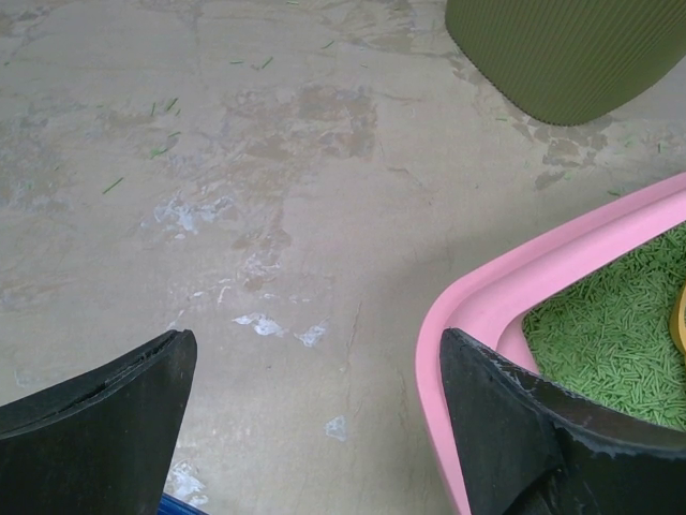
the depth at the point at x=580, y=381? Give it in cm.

33.5 centimeters

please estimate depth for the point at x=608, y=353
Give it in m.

0.339 meters

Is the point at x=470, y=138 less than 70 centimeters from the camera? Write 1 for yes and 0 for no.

1

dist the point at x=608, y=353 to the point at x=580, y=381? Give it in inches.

1.2 inches

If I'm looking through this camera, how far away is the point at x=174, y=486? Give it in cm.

30.8 centimeters

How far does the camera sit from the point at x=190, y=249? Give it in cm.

37.3 centimeters

